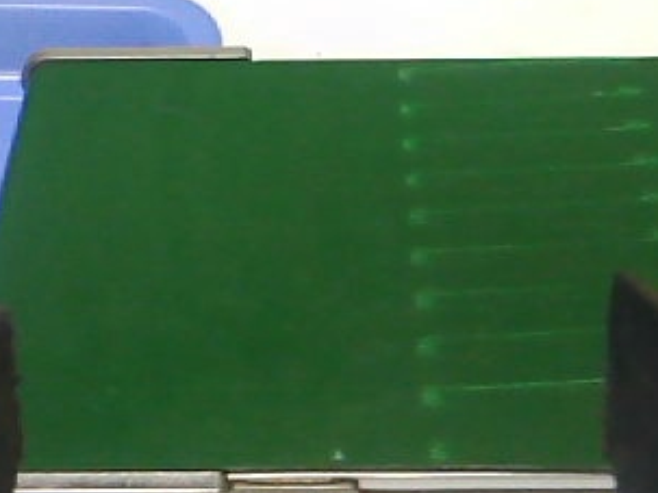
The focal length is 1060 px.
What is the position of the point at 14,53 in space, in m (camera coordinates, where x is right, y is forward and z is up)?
(-0.135, 0.447, 0.082)

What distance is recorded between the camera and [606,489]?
0.286m

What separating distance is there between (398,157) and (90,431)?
12.7 cm

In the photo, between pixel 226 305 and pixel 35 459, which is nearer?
pixel 35 459

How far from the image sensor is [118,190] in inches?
13.15

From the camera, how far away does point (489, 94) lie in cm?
35.6

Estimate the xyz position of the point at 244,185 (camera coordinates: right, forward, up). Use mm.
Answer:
(-27, 335, 19)

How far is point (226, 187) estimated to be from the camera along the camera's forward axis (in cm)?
33.5

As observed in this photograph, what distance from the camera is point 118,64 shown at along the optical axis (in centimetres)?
36.4

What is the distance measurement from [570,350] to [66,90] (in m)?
0.185

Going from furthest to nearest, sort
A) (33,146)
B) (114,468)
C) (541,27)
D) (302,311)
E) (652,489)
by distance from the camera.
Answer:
(541,27) → (33,146) → (302,311) → (114,468) → (652,489)

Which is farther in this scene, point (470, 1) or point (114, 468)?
point (470, 1)

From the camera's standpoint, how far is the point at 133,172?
33.8 centimetres

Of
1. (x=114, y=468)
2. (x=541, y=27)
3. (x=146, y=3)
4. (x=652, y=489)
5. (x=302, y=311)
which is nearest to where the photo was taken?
(x=652, y=489)

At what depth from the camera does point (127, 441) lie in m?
0.285

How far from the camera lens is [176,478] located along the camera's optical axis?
0.917ft

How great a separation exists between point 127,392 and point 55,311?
0.035 meters

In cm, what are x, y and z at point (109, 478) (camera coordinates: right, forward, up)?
(-5.6, 27.9, -5.8)

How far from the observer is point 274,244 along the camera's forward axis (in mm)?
322

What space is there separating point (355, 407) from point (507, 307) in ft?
0.177

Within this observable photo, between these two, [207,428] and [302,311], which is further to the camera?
[302,311]

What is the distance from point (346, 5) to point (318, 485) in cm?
26.2
